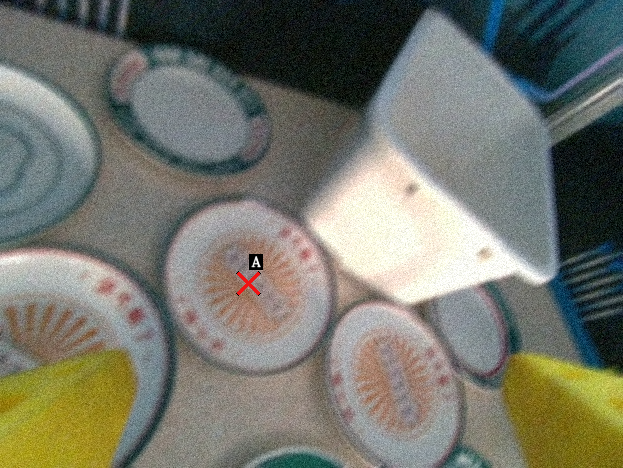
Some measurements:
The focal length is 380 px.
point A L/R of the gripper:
Left
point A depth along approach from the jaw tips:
23.8cm
